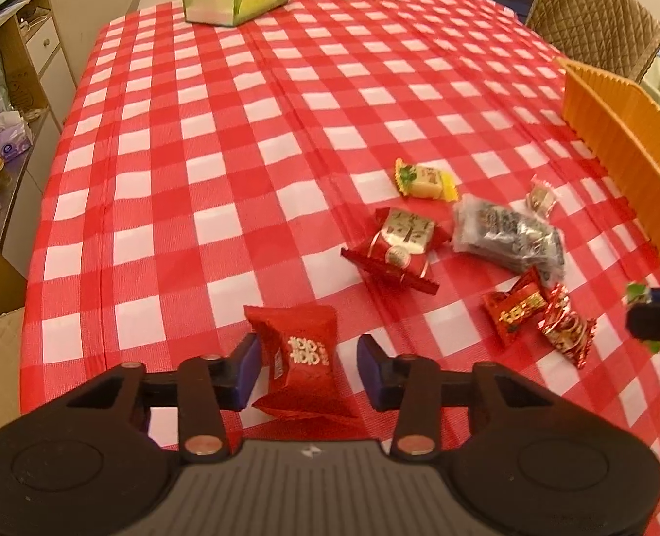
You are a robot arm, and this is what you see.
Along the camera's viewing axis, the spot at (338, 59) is 0.351 m out.
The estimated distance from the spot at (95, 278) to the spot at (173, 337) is 0.068 m.
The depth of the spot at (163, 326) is 0.181 m.
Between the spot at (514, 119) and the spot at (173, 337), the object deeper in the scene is the spot at (514, 119).
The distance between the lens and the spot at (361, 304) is 0.197 m.
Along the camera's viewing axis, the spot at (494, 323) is 0.199 m out.
